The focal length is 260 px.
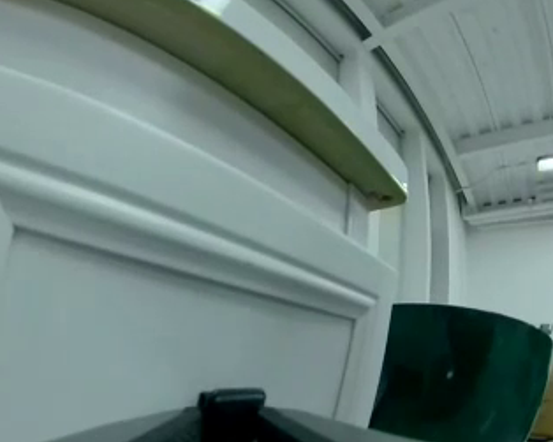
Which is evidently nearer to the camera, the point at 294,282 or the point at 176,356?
the point at 176,356

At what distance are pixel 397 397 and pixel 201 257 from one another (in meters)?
0.797

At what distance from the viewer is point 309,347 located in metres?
0.146

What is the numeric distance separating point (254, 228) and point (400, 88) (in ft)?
8.738

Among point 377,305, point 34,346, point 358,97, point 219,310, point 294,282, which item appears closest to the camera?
point 34,346

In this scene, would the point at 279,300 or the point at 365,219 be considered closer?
the point at 279,300

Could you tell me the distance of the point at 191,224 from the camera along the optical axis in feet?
0.369

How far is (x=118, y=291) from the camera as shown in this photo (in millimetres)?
95

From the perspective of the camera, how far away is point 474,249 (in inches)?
137.99

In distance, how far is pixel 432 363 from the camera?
0.580 metres

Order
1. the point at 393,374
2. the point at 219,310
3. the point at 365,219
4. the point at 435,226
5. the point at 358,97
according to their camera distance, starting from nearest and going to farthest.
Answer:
the point at 219,310
the point at 365,219
the point at 393,374
the point at 358,97
the point at 435,226

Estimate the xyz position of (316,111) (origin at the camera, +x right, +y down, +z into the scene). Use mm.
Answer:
(33, -88, 217)

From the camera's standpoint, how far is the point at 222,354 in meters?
0.114

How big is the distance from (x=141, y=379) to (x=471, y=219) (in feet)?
14.549

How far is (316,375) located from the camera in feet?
0.477

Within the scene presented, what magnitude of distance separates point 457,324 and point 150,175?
0.673 metres

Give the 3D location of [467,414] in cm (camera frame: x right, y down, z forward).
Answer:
(52.8, 46.8, 51.7)

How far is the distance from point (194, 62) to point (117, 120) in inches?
3.93

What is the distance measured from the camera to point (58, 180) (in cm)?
8.5

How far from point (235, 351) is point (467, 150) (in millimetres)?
3458

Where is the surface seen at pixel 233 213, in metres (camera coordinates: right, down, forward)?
(-0.020, -0.004, 0.124)

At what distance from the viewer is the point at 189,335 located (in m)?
0.107
